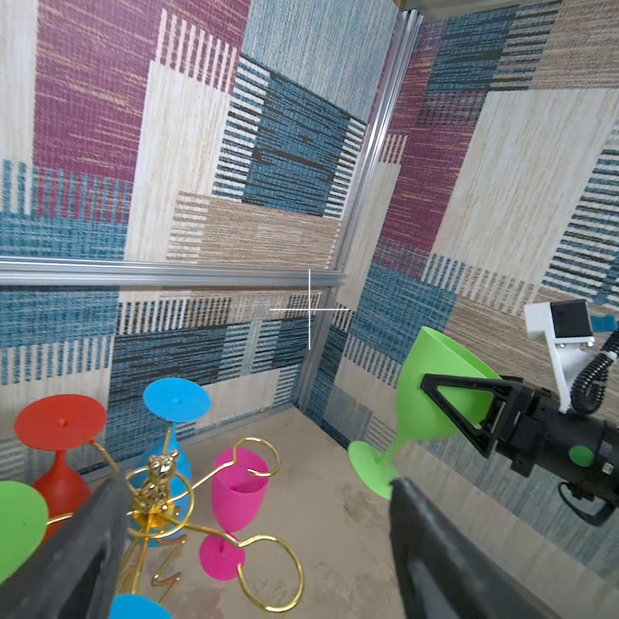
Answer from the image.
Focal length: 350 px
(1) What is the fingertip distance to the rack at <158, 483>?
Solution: about 21.5 cm
